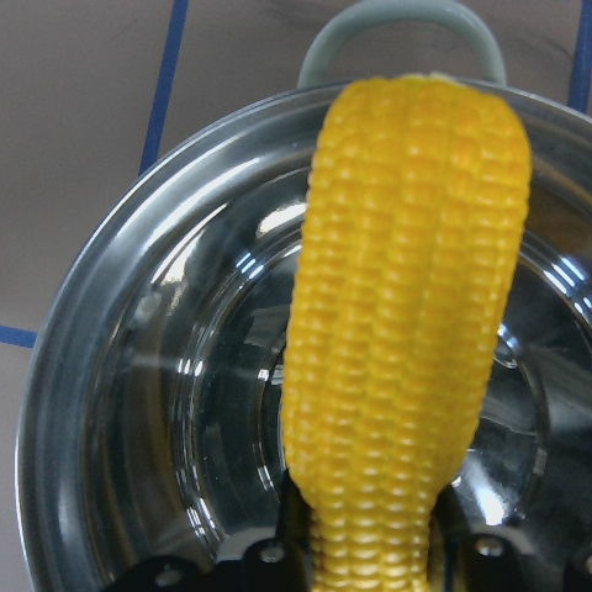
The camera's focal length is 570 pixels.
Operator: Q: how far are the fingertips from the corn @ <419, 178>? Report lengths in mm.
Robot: Around 93 mm
